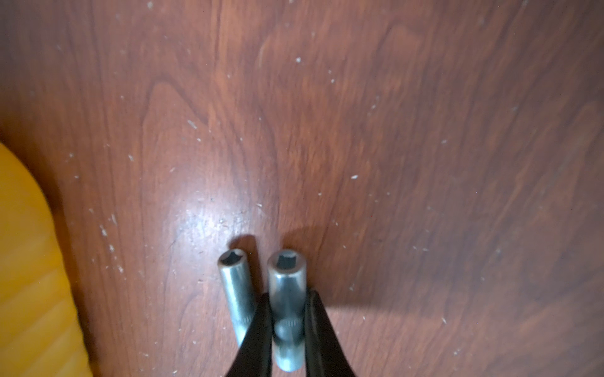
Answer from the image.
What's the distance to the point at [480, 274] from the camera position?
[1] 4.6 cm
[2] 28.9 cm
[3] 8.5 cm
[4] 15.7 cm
[3] 8.5 cm
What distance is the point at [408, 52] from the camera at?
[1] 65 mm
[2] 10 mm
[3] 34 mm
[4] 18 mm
[1] 65 mm
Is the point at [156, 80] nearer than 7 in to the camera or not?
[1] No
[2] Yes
[2] Yes
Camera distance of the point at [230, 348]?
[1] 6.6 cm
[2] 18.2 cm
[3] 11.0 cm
[3] 11.0 cm
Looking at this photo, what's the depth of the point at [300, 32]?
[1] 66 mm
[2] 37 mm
[1] 66 mm
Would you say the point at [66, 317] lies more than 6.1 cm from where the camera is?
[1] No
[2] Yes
[2] Yes
